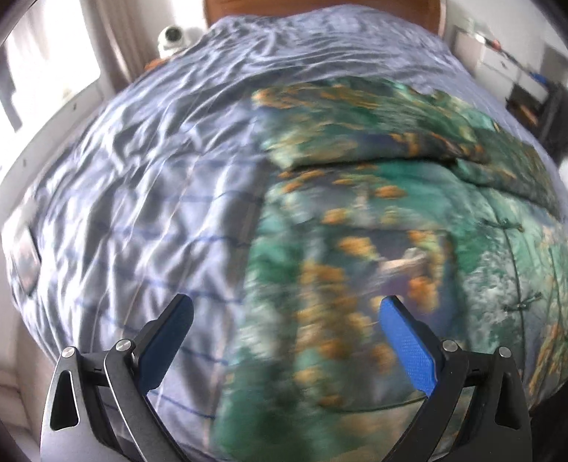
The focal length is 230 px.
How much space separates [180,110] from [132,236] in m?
0.25

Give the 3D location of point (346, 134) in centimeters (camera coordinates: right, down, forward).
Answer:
(6.6, -10.3, 22.0)

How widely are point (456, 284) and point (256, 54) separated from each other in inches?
30.73

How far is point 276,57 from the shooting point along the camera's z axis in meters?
0.52

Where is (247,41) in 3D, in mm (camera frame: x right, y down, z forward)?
(-169, -865, 763)

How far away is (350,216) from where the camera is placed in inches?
6.98

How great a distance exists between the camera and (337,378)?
0.11m

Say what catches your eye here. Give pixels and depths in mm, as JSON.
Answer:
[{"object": "patch pocket", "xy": [401, 261], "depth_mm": 151}]

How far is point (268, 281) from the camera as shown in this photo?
0.493 ft

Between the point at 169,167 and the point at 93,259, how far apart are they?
0.487 ft

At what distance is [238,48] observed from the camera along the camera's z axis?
669mm

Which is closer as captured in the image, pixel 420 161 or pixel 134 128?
pixel 420 161

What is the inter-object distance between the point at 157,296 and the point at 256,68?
1.818 feet

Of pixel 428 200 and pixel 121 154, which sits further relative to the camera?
pixel 121 154

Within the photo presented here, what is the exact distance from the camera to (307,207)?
7.28 inches

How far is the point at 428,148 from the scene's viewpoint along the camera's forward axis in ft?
0.69

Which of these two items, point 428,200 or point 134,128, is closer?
point 428,200

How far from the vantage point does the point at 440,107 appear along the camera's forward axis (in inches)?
12.52
